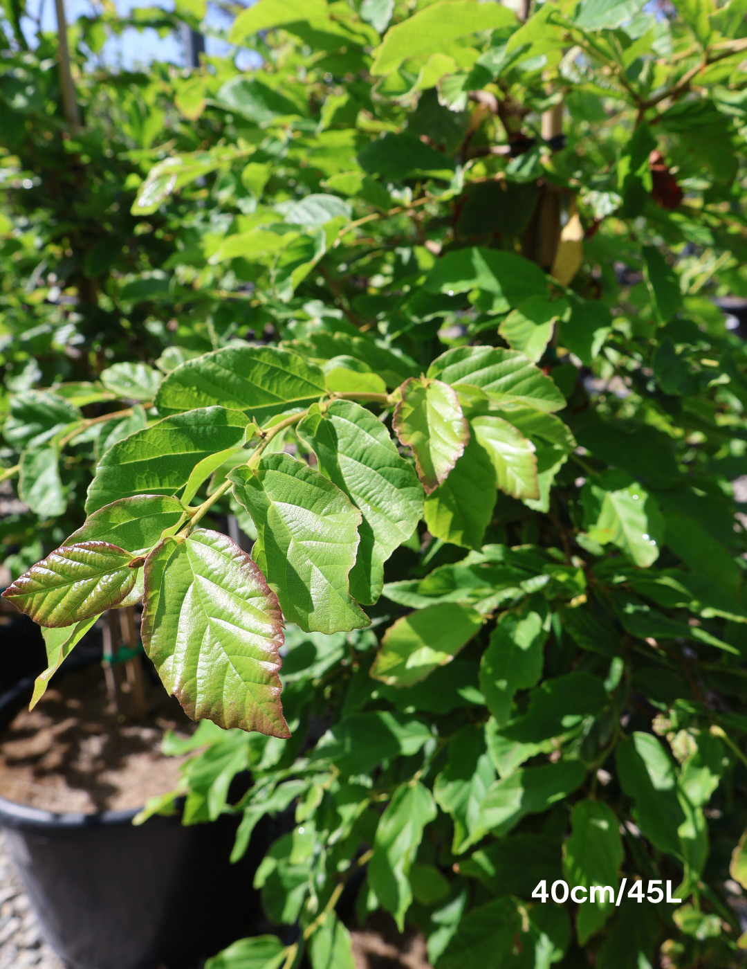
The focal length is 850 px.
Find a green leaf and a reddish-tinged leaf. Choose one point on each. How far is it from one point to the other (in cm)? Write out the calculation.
Green leaf: pixel (365, 486), depth: about 41.4 cm
Reddish-tinged leaf: pixel (214, 632), depth: about 35.3 cm
Difference in the image plane: about 8.7 cm
Depth difference = 41.4 - 35.3 = 6.1 cm
Distance = sqrt(difference in the image plane^2 + depth difference^2) = sqrt(8.7^2 + 6.1^2) = 10.6 cm
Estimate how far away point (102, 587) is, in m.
0.361
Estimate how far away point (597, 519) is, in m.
0.596
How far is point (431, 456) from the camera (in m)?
0.417
